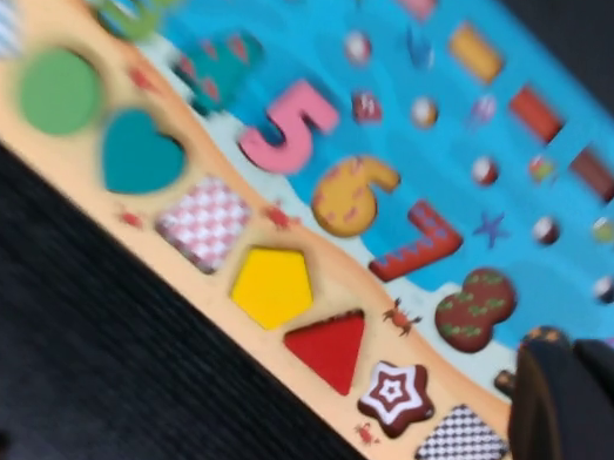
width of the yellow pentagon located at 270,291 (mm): 34
